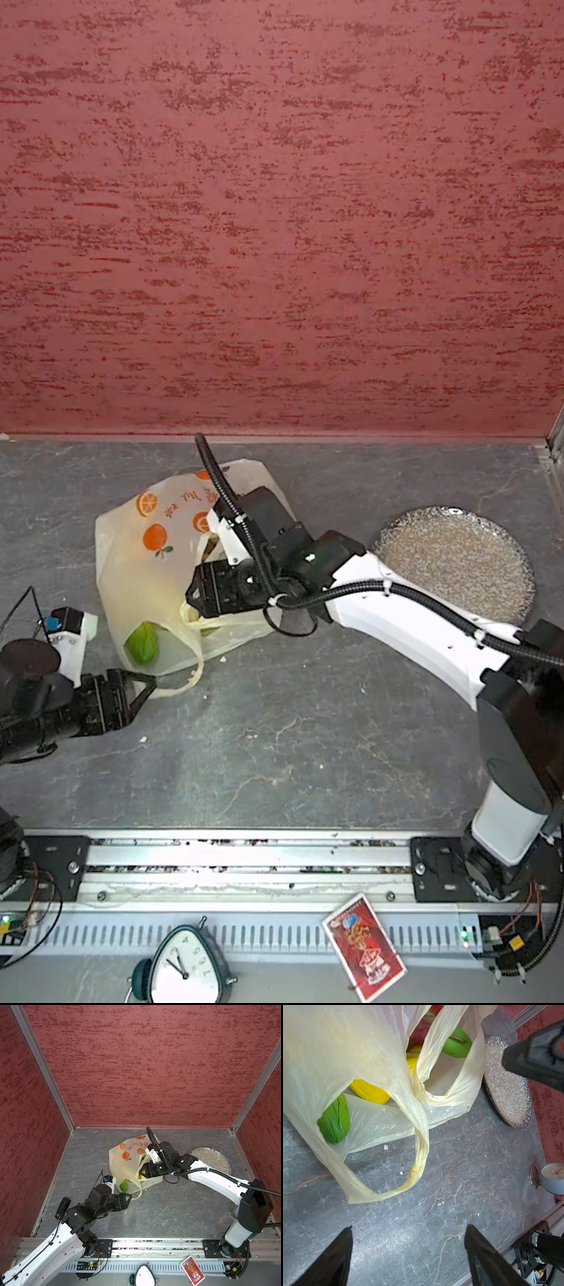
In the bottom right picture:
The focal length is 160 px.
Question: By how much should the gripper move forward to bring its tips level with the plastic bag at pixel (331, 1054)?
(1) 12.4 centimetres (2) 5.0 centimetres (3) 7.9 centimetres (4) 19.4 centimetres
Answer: 3

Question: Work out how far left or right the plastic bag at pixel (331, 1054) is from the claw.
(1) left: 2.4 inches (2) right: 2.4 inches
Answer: 1

